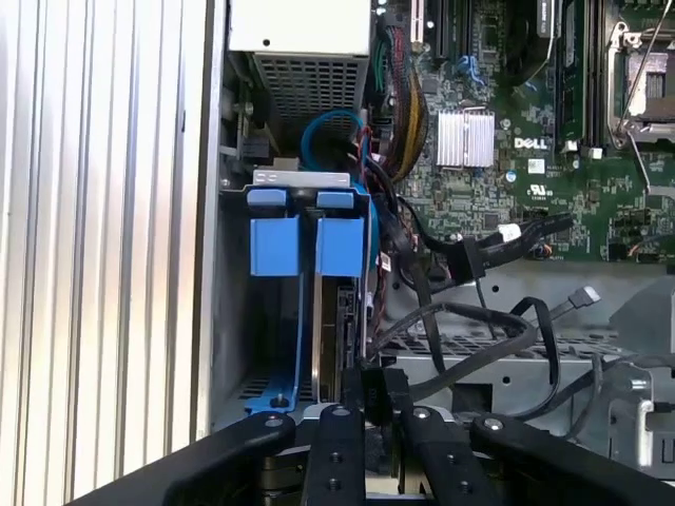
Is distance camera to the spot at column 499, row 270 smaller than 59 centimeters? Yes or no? Yes
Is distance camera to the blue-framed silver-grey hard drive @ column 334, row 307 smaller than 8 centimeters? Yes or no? No
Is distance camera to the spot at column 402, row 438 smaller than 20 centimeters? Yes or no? Yes
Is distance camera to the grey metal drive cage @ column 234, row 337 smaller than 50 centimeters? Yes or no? Yes
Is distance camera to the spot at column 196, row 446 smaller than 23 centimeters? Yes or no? Yes
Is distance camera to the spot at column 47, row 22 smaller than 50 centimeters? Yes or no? Yes
